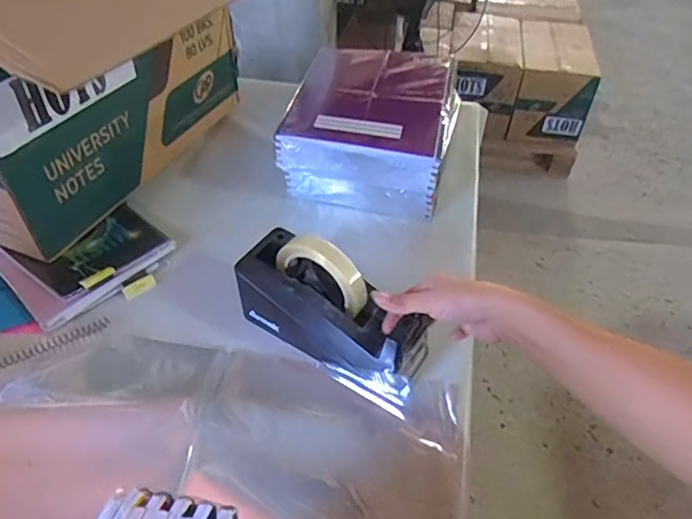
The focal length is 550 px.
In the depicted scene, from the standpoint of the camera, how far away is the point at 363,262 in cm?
75.2

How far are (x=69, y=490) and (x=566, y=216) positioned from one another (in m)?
1.775

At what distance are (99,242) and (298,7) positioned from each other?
3.275 feet

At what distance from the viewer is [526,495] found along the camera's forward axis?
130.1cm

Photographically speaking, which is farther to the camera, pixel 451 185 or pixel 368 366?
pixel 451 185

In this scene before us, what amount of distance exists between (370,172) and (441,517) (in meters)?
0.398

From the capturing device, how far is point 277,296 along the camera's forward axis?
55.9 cm

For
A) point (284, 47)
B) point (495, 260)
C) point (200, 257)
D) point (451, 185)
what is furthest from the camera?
point (495, 260)

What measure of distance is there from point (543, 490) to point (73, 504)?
111.6cm

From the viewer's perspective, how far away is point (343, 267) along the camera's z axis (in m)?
0.527

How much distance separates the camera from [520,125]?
1.945 meters

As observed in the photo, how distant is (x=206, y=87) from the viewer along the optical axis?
822mm

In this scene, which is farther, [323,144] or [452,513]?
[323,144]

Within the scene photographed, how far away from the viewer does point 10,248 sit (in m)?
0.665

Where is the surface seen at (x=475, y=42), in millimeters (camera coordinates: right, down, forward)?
(461, -774, 1972)

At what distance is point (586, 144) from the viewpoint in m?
2.128

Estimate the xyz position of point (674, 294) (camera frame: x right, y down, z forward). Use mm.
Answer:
(979, 104, 1643)

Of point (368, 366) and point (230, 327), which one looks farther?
point (230, 327)

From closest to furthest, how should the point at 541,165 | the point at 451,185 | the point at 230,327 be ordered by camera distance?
the point at 230,327 → the point at 451,185 → the point at 541,165

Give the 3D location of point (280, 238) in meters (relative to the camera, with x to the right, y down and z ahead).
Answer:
(-0.071, -0.023, 0.598)

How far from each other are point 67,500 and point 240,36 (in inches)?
51.33

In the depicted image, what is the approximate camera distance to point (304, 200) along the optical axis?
2.531 ft

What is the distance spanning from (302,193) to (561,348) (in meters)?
0.440
